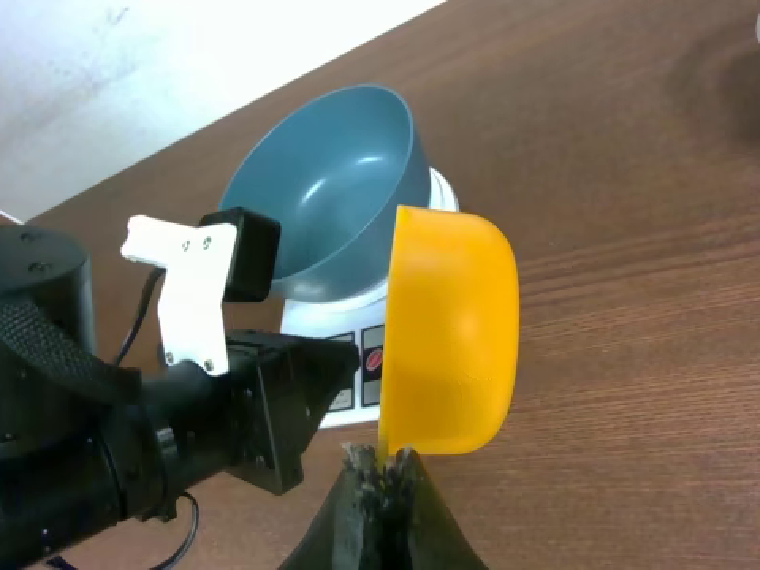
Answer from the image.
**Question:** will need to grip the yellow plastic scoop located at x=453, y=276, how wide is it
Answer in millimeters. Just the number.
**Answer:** 28

